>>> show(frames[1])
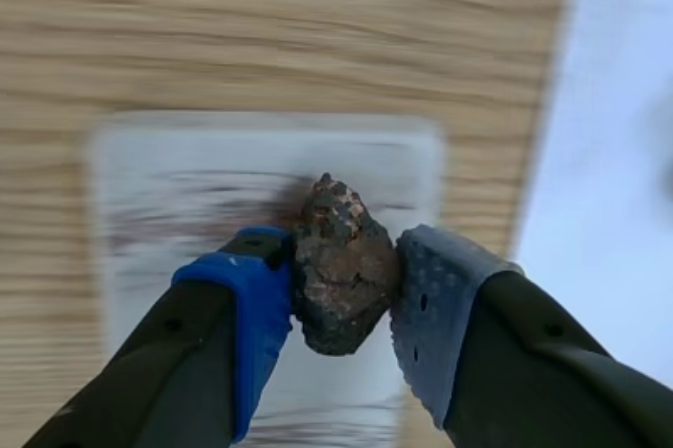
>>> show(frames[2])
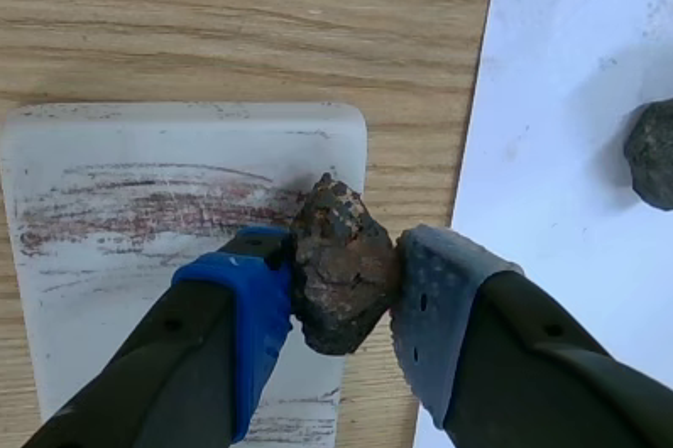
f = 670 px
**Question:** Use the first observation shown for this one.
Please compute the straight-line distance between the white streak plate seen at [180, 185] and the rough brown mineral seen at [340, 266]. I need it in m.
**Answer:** 0.039

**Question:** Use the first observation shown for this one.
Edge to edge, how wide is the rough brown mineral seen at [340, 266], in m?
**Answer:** 0.023

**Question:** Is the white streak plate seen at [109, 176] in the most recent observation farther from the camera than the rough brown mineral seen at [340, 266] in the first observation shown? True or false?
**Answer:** false

